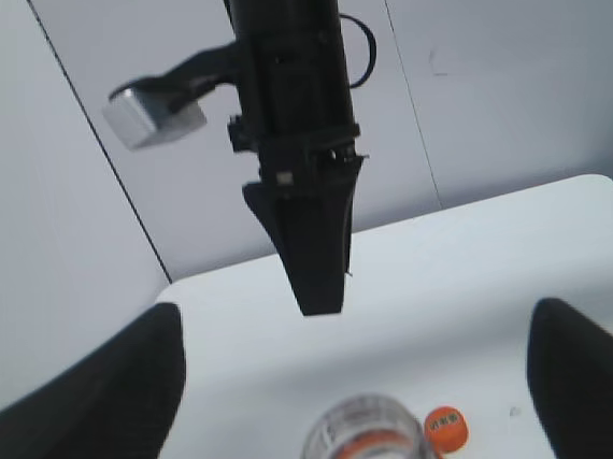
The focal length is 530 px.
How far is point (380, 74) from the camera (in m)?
0.621
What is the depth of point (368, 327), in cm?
49.6
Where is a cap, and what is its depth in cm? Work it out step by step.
Pixel: (443, 428)
Opposite edges: (429, 441), (465, 418)
Size in the image = √((465 - 429)² + (441 - 418)²) = 43 px
Actual size ≈ 2.9 cm
Distance = focal length · actual size / size in the image = 530 · 2.9 / 43 = 35.7 cm
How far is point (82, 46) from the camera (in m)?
0.612
